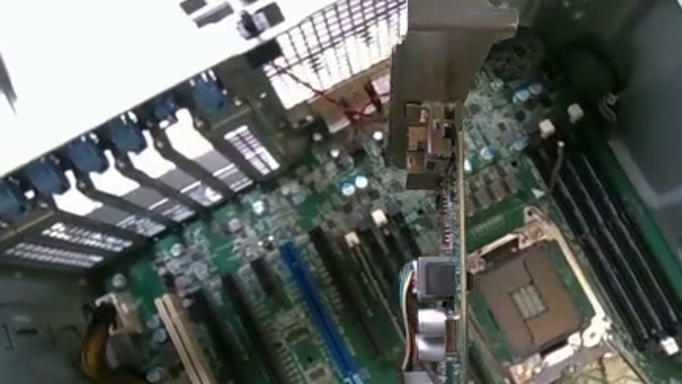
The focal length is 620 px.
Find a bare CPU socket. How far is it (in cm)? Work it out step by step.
Location: (529, 300)
Endpoints: (509, 261), (551, 346)
Size in the image = √((551 - 509)² + (346 - 261)²) = 95 px
True size ≈ 5.7 cm
Distance from the camera = focal length · true size / size in the image = 620 · 5.7 / 95 = 37.2 cm
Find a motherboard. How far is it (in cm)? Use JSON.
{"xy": [261, 315], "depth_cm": 38.5}
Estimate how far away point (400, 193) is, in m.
0.389
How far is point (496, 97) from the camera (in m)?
0.393
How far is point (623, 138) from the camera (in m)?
0.371
